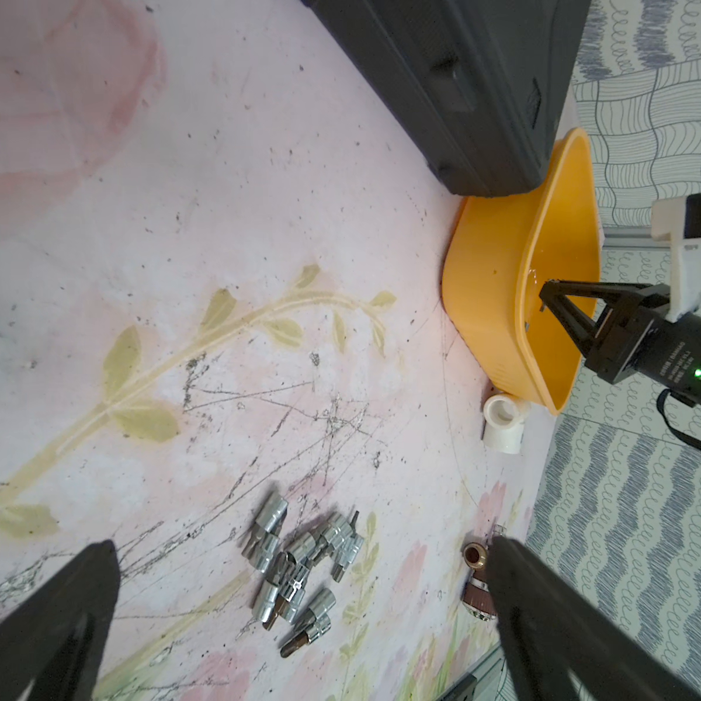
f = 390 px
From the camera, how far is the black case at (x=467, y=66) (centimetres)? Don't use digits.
eighteen centimetres
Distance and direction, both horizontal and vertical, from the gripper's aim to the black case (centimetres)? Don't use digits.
eight centimetres right, then eleven centimetres up
